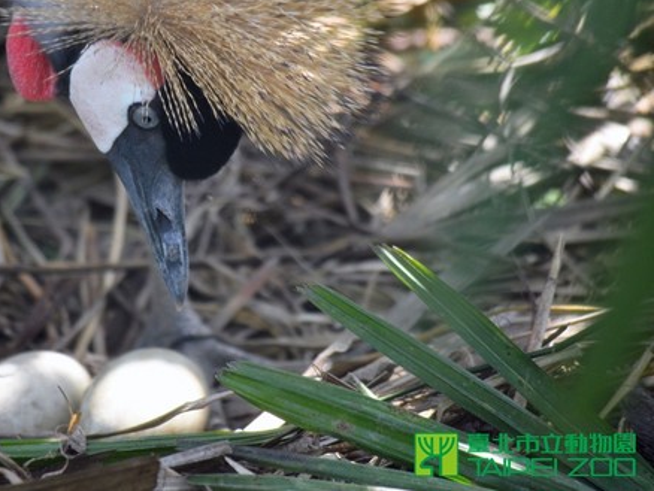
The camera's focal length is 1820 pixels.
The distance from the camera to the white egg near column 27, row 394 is 1123 millimetres.
